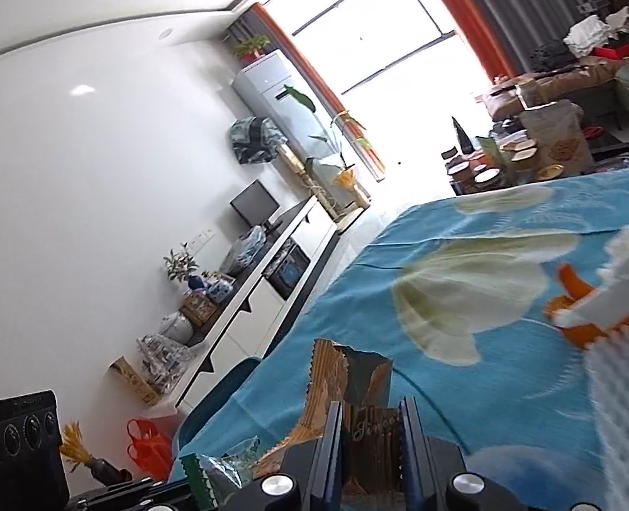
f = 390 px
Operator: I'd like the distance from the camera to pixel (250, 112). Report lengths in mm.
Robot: 3545 mm
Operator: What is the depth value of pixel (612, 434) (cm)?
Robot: 10.9 cm
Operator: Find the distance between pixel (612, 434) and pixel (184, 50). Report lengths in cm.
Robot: 394.0 cm
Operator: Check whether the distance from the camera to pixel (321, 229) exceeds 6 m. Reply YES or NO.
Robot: NO
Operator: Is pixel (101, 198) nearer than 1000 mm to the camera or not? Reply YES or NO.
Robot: NO
